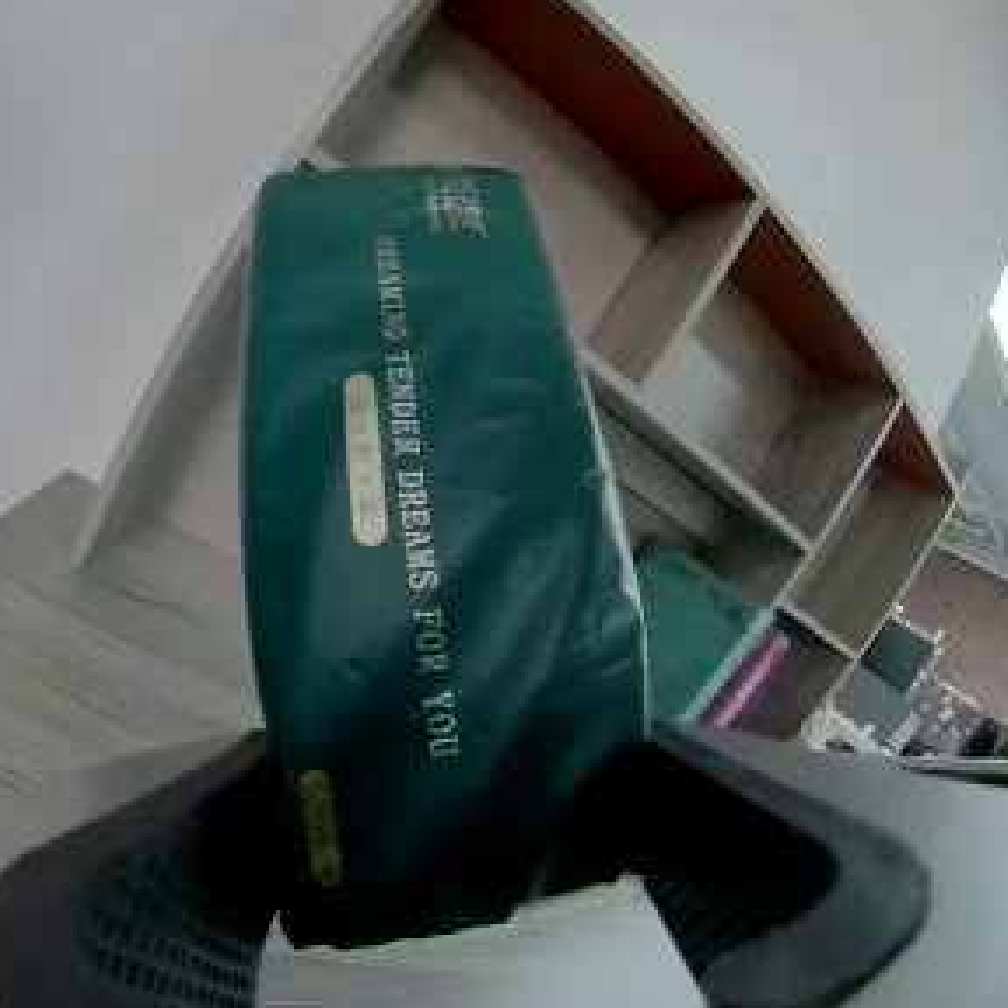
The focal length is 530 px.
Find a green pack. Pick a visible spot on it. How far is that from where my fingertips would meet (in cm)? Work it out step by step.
Where the fingertips would meet: at (496, 724), depth: about 11.0 cm
Green pack: at (449, 659), depth: about 9.4 cm
Ahead = object depth - fingertip depth = 9.4 - 11.0 = -1.6 cm
Right of the fingertips: about -1.0 cm
Down from the fingertips: about -2.0 cm
Distance = sqrt(ahead^2 + right^2 + down^2) = sqrt((-1.6)^2 + (-1.0)^2 + (-2.0)^2) = 2.7 cm
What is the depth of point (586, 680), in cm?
9.8
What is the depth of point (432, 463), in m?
0.102
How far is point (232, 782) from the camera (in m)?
0.080
